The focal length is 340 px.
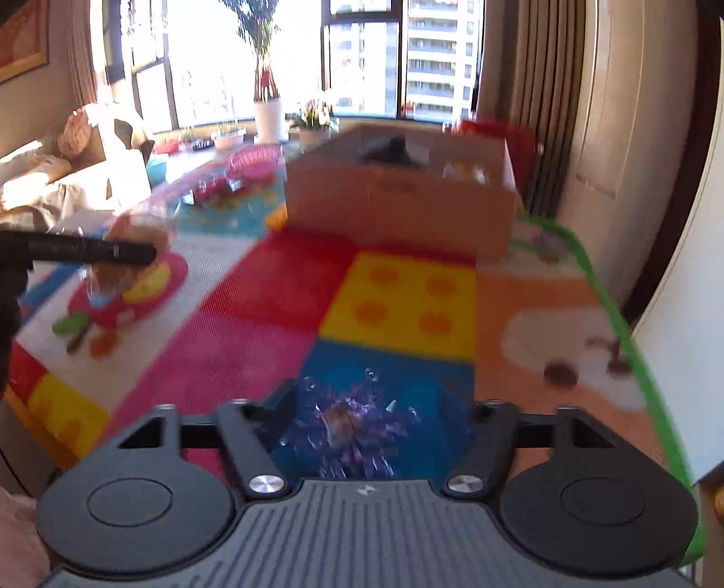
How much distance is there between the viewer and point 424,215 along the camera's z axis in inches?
10.21

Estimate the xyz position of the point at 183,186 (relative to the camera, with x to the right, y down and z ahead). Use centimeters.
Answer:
(-27.4, -17.7, 42.4)

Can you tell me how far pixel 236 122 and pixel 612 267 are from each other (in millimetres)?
3337

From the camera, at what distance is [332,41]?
2259mm

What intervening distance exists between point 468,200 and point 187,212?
317mm

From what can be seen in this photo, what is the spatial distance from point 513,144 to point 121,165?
1.70 meters

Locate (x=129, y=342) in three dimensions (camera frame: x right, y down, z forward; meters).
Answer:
(-0.168, 0.026, 0.193)

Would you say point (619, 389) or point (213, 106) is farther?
point (213, 106)

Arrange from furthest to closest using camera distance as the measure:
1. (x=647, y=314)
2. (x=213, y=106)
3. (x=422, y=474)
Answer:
(x=213, y=106)
(x=647, y=314)
(x=422, y=474)

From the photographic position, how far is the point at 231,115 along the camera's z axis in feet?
9.50

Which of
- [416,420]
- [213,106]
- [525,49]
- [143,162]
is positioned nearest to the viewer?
[416,420]

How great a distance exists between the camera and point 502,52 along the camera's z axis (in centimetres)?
77.5

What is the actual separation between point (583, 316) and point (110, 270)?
1.087 feet

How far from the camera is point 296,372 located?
0.596ft

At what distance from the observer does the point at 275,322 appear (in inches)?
8.38

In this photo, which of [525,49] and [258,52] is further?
[258,52]

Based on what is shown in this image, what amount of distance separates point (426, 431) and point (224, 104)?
376.0 centimetres

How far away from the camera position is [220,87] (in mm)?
2702

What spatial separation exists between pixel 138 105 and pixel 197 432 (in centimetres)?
475.1

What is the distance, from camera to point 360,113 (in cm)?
262.1

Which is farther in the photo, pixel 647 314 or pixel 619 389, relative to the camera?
pixel 647 314

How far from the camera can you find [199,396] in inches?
6.49

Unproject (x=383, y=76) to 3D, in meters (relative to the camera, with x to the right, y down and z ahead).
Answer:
(0.134, -1.961, 2.406)
